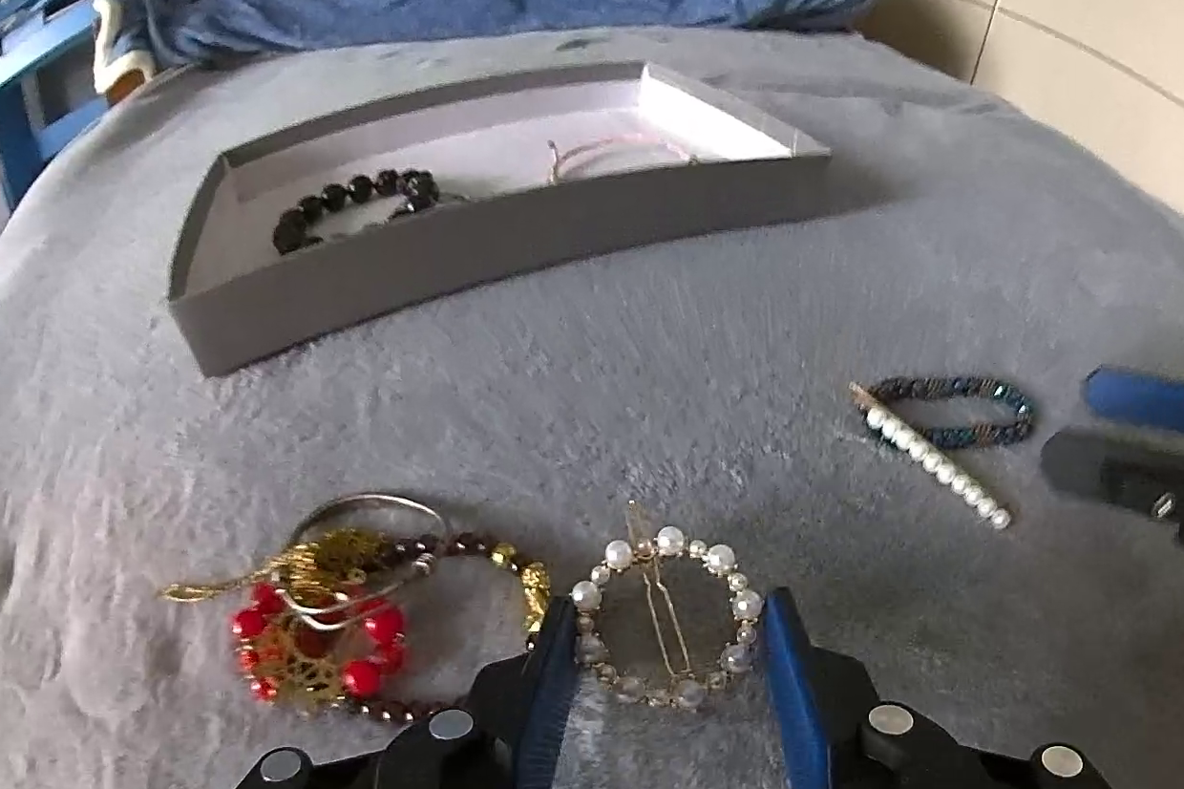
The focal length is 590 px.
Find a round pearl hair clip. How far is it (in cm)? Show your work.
Pixel: (691, 682)
Opposite edges: (650, 705), (678, 527)
Size in pixels = sqrt((678 - 650)^2 + (705 - 527)^2) = 180 px
Actual size ≈ 3.8 cm
Distance from the camera = focal length * actual size / size in pixels = 590 * 3.8 / 180 = 12.5 cm
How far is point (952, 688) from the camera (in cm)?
12.4
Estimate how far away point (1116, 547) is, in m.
0.157
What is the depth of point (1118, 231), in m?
0.385
